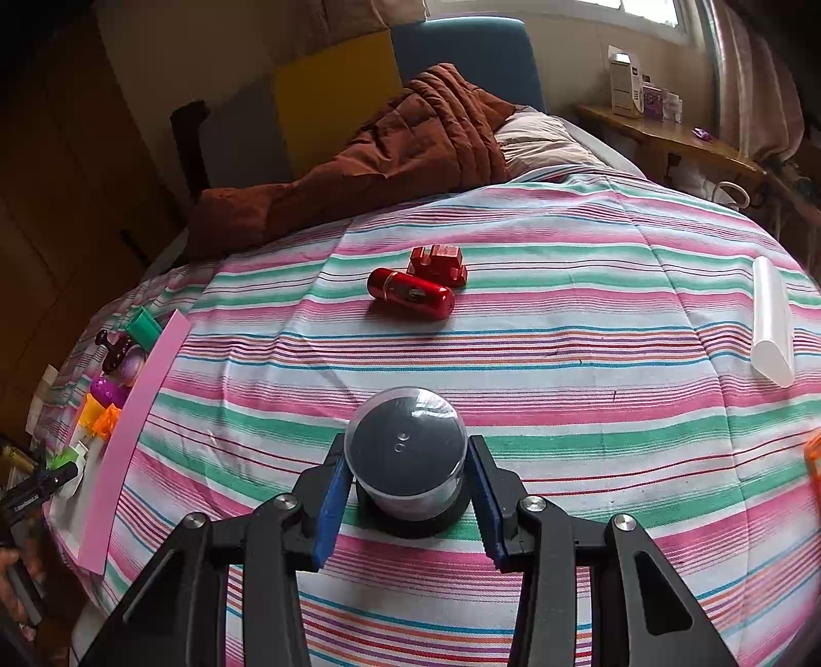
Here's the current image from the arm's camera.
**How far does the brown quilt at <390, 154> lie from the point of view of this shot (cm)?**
That's 35.9 cm.

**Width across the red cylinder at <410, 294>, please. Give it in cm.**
It's about 2.5 cm across.

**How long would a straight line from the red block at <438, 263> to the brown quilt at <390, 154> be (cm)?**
I'd say 24.1 cm.

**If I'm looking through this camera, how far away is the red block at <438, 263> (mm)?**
Its depth is about 234 mm.

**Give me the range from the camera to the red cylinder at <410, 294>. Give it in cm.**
Estimated at 22.5 cm.

